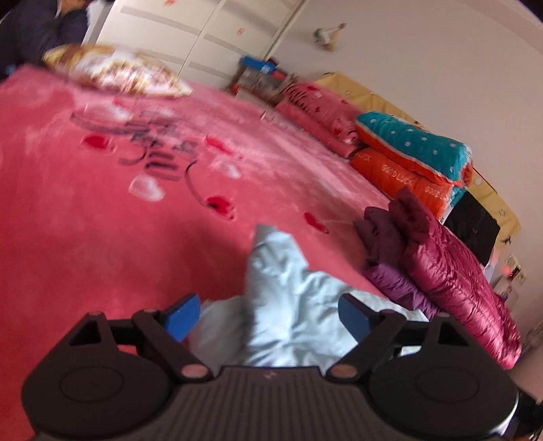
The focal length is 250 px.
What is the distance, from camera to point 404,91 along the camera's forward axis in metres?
1.40

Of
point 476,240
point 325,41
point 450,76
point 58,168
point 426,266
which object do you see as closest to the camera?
point 58,168

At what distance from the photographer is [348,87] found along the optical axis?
5.248 feet

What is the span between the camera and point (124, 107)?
393 mm

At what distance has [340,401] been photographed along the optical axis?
0.158 ft

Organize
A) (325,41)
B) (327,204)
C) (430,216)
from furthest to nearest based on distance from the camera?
1. (325,41)
2. (327,204)
3. (430,216)

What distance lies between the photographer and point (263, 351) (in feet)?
0.43

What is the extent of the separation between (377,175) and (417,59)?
45.06 inches

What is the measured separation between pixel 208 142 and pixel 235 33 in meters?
1.94

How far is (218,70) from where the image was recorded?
1820mm

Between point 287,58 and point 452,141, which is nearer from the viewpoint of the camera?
point 452,141

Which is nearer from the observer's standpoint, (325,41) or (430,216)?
(430,216)

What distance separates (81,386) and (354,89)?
2.03 m

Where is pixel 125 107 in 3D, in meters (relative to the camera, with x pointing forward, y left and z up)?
(0.397, 0.287, 0.261)

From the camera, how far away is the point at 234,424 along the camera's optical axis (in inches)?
1.64

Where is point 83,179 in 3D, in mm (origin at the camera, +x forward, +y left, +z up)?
(211, 198, 62)

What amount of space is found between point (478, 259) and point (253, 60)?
86.55 inches

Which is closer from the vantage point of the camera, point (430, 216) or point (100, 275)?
point (100, 275)

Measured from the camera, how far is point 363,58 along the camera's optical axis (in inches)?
59.33

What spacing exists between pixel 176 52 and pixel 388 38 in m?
1.64

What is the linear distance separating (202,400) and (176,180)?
29.8 cm

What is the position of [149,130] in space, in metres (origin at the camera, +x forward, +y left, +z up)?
(0.373, 0.206, 0.185)

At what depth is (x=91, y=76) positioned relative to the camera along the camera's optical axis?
31.8 centimetres
